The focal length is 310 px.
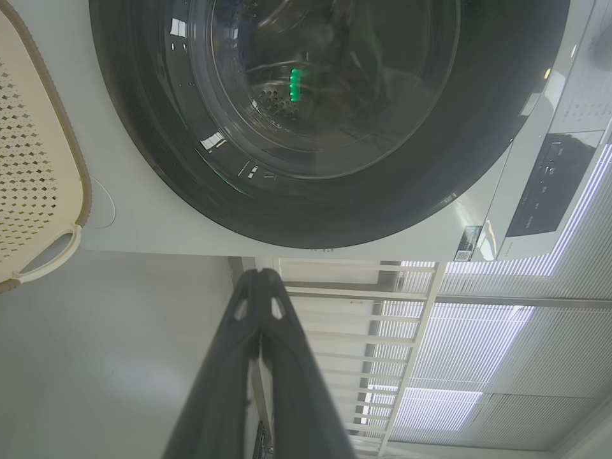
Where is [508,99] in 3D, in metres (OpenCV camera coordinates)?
(0.193, -0.125, 0.310)

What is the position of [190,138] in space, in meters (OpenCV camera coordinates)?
(-0.136, -0.109, 0.353)

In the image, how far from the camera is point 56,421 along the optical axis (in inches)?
18.77

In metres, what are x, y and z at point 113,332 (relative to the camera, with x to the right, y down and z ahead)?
(-0.416, 0.226, 0.629)

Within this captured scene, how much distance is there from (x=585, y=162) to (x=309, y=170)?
327 mm

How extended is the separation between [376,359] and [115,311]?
1.560m

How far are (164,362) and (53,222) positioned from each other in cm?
62.8

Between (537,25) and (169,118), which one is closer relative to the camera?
(537,25)

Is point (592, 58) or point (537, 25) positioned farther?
point (592, 58)

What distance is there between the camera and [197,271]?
1092 mm

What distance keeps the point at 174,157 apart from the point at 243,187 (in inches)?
3.55

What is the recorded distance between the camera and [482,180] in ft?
1.296

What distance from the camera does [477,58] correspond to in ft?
1.007

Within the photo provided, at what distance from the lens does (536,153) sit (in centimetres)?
37.8

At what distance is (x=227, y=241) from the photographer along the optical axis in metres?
0.475

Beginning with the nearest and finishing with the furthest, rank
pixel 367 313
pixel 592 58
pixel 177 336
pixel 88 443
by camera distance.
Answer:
pixel 592 58
pixel 88 443
pixel 177 336
pixel 367 313

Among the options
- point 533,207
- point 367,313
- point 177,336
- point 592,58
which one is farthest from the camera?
point 367,313

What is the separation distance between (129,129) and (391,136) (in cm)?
30.6

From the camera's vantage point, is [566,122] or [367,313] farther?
[367,313]

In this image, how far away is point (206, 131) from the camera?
0.361 m

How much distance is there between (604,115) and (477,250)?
20.7 centimetres

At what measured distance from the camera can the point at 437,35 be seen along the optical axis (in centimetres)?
31.6

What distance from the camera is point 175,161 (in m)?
0.356
